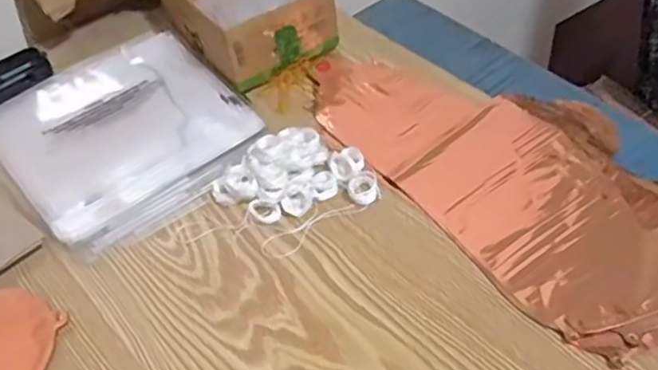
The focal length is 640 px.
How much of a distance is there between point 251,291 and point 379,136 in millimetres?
205

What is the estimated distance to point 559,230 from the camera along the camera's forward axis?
19.75 inches

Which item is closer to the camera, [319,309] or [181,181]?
[319,309]

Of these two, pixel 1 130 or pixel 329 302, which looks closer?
pixel 329 302

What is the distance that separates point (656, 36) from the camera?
1157mm

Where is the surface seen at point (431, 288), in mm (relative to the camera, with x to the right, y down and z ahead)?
(79, 80, 480)

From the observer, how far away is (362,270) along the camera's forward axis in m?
0.503

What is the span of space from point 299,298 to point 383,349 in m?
0.081

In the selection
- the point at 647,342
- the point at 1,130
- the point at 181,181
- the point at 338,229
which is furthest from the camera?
the point at 1,130

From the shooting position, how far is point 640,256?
47.3cm

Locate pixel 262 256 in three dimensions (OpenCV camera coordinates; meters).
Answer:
(-0.053, 0.060, 0.525)

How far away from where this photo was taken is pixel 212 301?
1.634ft

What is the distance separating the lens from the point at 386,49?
699mm

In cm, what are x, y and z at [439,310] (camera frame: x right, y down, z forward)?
(8.3, 9.5, 46.5)

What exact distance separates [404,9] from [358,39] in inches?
3.21

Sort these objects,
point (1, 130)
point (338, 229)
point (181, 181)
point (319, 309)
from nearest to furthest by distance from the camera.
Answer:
point (319, 309) < point (338, 229) < point (181, 181) < point (1, 130)

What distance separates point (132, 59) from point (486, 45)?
37.2cm

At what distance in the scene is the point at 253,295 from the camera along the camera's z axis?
49.6 centimetres

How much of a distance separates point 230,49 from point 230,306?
10.73 inches

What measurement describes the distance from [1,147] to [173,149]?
168 mm

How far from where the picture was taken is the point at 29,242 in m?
0.570

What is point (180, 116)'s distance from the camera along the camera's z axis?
64.1 centimetres

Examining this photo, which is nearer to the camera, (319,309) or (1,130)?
(319,309)
